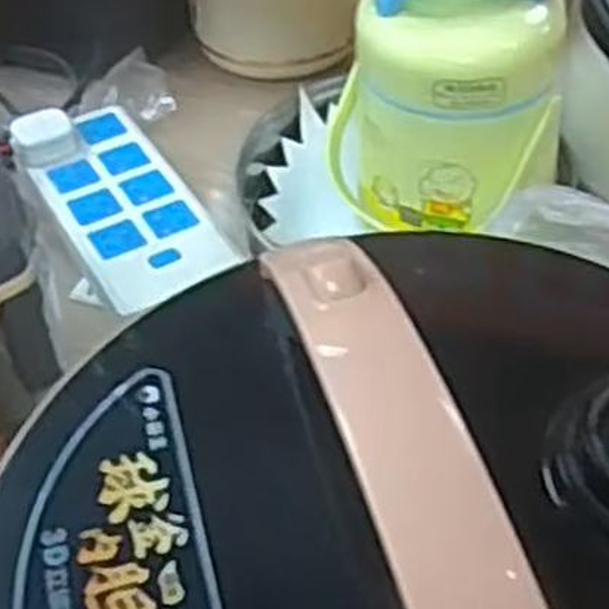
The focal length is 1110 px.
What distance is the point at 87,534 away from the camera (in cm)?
34.6

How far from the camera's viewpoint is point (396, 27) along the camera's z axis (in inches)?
25.53

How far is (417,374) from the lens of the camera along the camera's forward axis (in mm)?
318

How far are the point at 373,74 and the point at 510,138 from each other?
9.3 centimetres

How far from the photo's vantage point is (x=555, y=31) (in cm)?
65.0

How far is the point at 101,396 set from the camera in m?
0.38

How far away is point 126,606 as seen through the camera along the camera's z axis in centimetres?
33.0

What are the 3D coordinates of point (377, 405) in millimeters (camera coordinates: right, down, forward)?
(20, 28, 312)

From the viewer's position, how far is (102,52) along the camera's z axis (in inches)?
36.71

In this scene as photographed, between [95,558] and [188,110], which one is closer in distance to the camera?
[95,558]

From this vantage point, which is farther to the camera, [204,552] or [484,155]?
[484,155]

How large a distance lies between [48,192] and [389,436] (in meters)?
0.56

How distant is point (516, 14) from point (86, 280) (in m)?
0.34

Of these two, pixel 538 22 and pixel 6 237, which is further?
pixel 538 22

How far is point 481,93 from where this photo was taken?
0.63m

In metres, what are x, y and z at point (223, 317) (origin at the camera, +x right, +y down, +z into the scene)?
(-0.029, 0.004, 0.395)

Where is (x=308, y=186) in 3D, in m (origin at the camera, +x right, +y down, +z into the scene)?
(0.003, -0.088, 0.819)

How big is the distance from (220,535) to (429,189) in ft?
1.27

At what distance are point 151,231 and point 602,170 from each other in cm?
32.0

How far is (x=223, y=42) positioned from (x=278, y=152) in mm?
174

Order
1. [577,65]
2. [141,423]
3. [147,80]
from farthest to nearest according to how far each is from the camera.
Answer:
[147,80] → [577,65] → [141,423]

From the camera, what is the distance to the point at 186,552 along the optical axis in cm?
34.0

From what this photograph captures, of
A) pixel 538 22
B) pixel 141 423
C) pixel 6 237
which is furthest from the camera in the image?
pixel 538 22
